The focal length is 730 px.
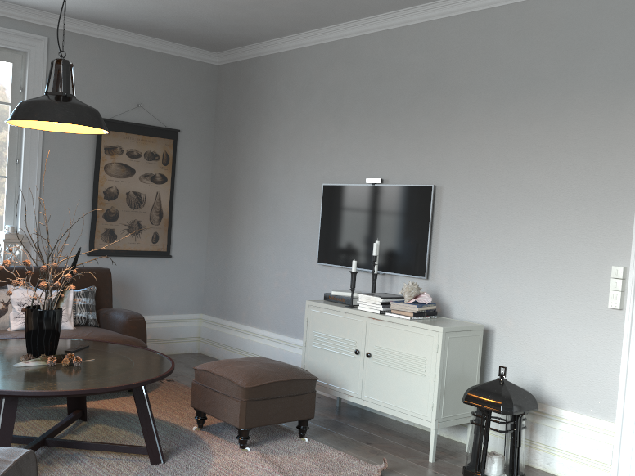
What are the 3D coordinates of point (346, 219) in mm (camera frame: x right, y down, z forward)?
(209, -133, 5275)

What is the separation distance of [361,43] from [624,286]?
2.57 metres

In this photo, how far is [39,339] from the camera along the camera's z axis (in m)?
3.54

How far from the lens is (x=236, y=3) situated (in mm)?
5000

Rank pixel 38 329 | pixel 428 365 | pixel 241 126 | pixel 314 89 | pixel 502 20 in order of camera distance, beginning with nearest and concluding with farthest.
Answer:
pixel 38 329
pixel 428 365
pixel 502 20
pixel 314 89
pixel 241 126

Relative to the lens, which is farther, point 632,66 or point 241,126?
point 241,126

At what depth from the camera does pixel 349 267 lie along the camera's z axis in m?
5.24

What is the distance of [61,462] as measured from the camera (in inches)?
138

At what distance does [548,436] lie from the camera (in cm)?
402

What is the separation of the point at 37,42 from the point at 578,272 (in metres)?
4.25

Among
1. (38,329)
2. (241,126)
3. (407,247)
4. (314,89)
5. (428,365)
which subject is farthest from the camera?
(241,126)

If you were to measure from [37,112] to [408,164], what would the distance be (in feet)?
8.08

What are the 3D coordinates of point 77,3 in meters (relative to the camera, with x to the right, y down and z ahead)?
(-1.74, -1.70, 5.24)

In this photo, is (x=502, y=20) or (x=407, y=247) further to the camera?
(x=407, y=247)

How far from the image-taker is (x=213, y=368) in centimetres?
409

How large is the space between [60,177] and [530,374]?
12.6 feet

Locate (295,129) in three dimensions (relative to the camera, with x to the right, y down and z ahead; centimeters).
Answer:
(-17, -86, 580)

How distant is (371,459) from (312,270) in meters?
1.90

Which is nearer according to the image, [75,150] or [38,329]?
[38,329]

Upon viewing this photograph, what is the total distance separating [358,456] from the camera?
401 cm

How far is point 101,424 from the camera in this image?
4.19 meters

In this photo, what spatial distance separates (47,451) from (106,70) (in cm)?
339

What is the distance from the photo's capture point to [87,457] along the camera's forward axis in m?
3.59
